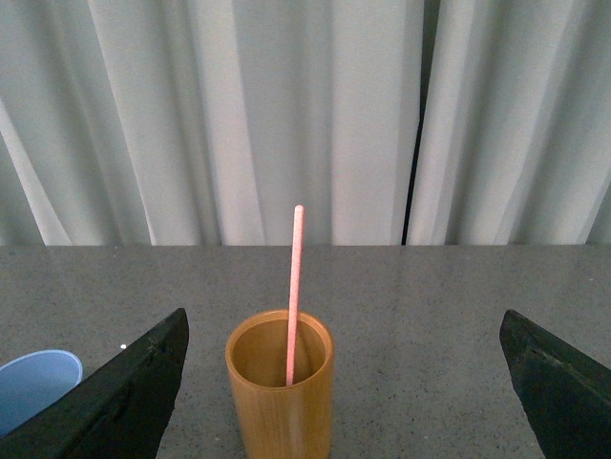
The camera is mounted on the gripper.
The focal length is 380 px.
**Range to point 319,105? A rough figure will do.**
The estimated depth of point 319,105 from the camera is 22 inches.

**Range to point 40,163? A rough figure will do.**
The estimated depth of point 40,163 from the camera is 23 inches.

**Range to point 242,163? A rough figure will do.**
The estimated depth of point 242,163 from the camera is 23 inches.

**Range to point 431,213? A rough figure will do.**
The estimated depth of point 431,213 from the camera is 25 inches.

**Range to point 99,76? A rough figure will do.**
The estimated depth of point 99,76 from the camera is 22 inches.

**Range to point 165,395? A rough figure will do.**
The estimated depth of point 165,395 from the camera is 3 inches.

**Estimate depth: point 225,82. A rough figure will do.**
The distance from the camera to point 225,82 is 20 inches.

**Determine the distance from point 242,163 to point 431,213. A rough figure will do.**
The Euclidean distance from point 242,163 to point 431,213 measures 12 inches.

